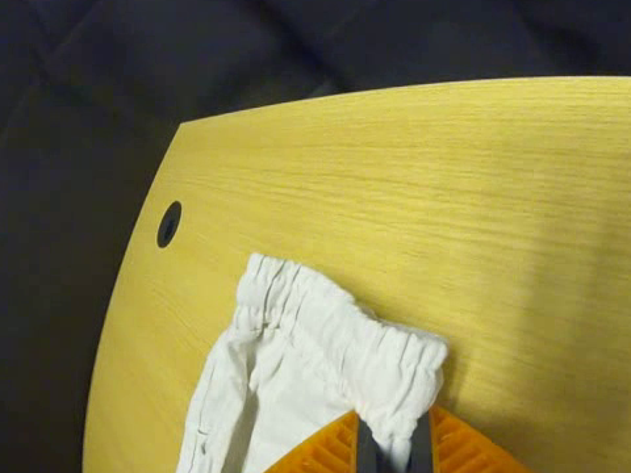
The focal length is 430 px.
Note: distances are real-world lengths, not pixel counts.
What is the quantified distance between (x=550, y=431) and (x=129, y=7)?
2.342 ft

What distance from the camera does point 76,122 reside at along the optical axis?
50.5cm

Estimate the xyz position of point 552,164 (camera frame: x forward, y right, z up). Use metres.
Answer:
(0.169, 0.108, 0.038)

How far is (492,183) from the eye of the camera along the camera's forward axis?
0.191m

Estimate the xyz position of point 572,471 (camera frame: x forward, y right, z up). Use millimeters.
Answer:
(109, 88, -99)

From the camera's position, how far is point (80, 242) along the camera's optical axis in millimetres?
541

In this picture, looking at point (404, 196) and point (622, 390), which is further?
point (404, 196)

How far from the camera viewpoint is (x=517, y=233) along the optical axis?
0.560ft

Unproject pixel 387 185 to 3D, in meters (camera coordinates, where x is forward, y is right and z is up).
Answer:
(0.245, 0.042, 0.034)

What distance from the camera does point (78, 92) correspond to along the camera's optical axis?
49.5 cm

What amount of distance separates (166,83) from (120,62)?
0.088 meters

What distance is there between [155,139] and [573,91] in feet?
1.917

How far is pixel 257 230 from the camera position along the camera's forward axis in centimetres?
33.2

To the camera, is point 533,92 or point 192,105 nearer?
point 533,92

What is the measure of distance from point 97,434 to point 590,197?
2.022ft

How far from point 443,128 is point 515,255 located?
10.4 centimetres

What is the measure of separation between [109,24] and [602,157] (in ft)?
2.089

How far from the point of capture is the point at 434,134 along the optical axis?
234mm

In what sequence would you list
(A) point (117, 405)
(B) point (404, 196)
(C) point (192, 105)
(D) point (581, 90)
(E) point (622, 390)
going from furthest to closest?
(C) point (192, 105) > (A) point (117, 405) > (B) point (404, 196) > (D) point (581, 90) > (E) point (622, 390)

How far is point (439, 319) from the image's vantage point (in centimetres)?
18.1

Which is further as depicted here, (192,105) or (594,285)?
(192,105)

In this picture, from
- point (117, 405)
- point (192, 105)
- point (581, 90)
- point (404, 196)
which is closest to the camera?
point (581, 90)

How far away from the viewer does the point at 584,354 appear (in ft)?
0.416
